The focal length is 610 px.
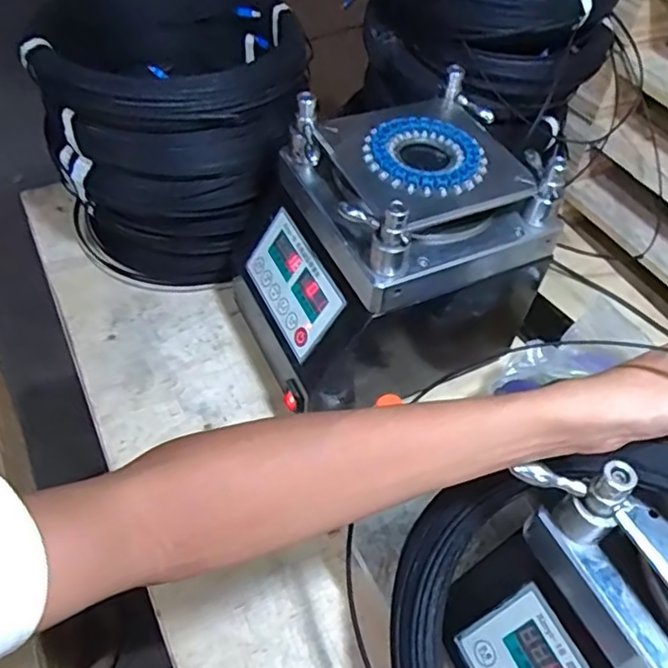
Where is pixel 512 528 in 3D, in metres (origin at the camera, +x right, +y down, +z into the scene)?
(0.131, 0.143, 0.438)

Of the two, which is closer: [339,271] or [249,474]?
[249,474]

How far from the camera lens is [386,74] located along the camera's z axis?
920mm

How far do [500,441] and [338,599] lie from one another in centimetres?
31.9

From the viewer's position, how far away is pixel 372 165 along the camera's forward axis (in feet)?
1.866

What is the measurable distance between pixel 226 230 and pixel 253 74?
0.633 ft

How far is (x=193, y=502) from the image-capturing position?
1.082 feet

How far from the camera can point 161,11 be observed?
32.14 inches

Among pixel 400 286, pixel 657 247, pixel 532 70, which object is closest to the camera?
pixel 400 286

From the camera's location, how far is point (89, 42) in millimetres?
851

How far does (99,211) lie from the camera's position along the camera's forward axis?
78.3 cm

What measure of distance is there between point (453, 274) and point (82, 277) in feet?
1.743

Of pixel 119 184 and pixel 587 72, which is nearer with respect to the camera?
pixel 119 184

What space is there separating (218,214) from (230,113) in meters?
0.131

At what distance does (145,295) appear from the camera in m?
0.807

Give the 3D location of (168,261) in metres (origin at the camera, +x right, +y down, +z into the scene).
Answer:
(-0.216, -0.095, 0.806)

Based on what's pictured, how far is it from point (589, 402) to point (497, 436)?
5.5 centimetres

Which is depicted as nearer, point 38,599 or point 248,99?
point 38,599

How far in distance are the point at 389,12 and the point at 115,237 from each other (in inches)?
19.08

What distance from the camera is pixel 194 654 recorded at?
0.543 meters

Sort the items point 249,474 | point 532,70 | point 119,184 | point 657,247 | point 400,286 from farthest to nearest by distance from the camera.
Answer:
point 657,247 → point 532,70 → point 119,184 → point 400,286 → point 249,474

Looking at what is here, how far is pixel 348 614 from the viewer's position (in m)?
0.571

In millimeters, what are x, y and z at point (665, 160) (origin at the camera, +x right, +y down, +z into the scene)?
(521, -274, 928)
